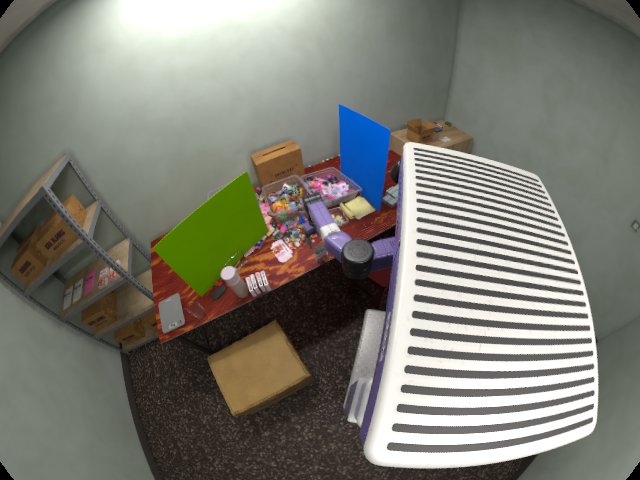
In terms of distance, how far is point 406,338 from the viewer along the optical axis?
0.300 metres

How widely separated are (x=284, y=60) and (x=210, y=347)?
7.332ft

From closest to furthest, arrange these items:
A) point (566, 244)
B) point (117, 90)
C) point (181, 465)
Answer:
point (566, 244)
point (117, 90)
point (181, 465)

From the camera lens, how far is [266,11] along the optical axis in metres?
0.860

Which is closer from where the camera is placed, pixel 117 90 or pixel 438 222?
pixel 438 222

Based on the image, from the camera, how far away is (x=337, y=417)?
4.400ft

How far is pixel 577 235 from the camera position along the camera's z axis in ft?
4.124

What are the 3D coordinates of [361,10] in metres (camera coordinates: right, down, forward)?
(0.287, -1.585, 1.047)

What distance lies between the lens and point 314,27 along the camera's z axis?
41.43 inches

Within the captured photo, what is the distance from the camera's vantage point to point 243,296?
1.183 m

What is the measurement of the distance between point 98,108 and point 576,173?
3489mm

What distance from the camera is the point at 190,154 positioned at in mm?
1287

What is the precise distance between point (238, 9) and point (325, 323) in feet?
7.373

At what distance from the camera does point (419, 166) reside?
53.9 centimetres

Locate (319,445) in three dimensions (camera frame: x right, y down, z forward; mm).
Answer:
(-4, 1454, 1211)

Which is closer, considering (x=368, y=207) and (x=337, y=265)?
(x=368, y=207)

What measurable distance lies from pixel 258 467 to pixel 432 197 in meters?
1.990

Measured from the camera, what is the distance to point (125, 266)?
1188mm

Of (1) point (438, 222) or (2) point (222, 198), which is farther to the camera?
(2) point (222, 198)

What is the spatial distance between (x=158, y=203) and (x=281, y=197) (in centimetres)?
89.8

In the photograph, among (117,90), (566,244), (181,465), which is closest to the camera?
(566,244)

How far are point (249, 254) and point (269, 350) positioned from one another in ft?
2.028

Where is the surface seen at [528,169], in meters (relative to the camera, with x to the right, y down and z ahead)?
(2.042, -0.691, 1.580)
